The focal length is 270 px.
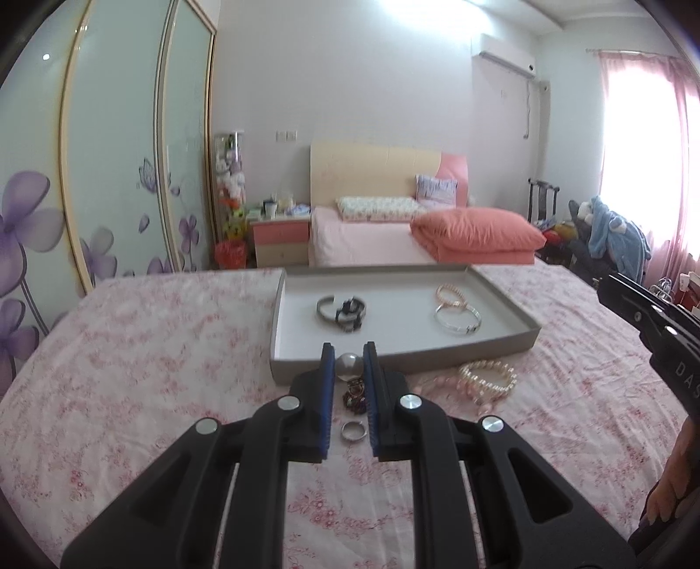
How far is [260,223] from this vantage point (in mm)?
1926

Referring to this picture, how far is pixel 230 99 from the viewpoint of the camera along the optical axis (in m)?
1.706

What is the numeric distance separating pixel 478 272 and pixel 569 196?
9.204 ft

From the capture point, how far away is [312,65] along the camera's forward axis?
66.70 inches

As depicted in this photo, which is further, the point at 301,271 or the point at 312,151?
the point at 312,151

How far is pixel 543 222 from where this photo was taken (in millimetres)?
2049

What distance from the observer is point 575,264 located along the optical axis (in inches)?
63.27

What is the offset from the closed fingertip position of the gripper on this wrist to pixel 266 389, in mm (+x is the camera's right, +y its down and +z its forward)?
(-80, 67, 111)

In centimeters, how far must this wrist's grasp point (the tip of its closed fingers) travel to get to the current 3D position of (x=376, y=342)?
18.9

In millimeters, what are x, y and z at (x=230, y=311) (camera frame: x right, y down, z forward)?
(-169, 37, 359)

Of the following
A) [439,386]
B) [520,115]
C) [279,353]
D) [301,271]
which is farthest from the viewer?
[520,115]

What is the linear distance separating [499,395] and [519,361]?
7.7 cm

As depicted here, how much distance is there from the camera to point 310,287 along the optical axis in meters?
0.415

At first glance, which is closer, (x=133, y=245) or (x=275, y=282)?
(x=275, y=282)

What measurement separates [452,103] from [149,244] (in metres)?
2.706

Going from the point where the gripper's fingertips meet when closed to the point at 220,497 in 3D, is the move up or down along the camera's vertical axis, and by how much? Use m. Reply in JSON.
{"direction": "down", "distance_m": 0.020}

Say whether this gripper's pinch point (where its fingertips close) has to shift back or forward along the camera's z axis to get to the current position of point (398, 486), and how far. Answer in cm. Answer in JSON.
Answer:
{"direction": "forward", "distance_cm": 2.7}

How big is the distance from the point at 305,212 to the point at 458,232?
1242 mm

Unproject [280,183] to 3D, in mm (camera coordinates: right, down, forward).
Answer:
(-589, -880, 2142)

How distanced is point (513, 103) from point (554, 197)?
1.140m

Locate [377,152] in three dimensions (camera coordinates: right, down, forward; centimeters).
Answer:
(24.7, -113.9, 209.7)

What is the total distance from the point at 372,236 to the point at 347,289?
1.260m

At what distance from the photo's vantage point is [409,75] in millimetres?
1841

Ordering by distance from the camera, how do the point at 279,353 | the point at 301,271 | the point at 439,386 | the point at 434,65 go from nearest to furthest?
1. the point at 439,386
2. the point at 279,353
3. the point at 301,271
4. the point at 434,65

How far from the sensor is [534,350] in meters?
0.290

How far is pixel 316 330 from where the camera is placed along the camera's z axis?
32.9cm

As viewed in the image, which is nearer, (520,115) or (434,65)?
(434,65)
